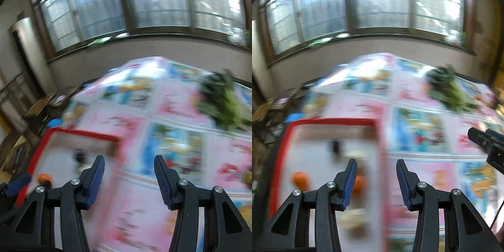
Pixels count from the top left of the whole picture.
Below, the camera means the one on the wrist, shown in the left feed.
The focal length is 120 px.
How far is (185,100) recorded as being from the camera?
0.937 ft

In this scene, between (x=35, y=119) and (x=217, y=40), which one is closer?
(x=217, y=40)

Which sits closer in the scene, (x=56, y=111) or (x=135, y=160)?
(x=135, y=160)

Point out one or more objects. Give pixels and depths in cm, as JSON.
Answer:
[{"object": "dark fruit", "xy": [80, 156], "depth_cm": 21.3}, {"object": "colourful tablecloth", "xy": [150, 125], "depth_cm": 26.1}, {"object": "tray", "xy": [81, 133], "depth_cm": 24.8}, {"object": "orange", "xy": [44, 178], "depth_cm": 18.0}]

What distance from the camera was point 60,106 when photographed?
1047 mm

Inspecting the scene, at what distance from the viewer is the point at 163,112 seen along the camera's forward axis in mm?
274

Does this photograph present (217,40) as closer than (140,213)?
No

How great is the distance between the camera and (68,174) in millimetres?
211

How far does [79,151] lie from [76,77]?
58.90 inches

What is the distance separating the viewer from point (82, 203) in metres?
0.064

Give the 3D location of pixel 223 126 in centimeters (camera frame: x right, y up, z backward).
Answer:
(22.5, -0.1, -22.2)

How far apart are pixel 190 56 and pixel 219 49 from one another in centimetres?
29.0

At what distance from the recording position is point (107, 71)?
4.105ft

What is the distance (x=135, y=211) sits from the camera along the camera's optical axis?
0.518 ft

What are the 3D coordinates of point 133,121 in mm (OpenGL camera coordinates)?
(17, 11, -271)

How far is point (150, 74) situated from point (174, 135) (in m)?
0.201

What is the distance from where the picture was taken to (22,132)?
1443 millimetres

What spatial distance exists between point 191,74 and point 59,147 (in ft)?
1.431
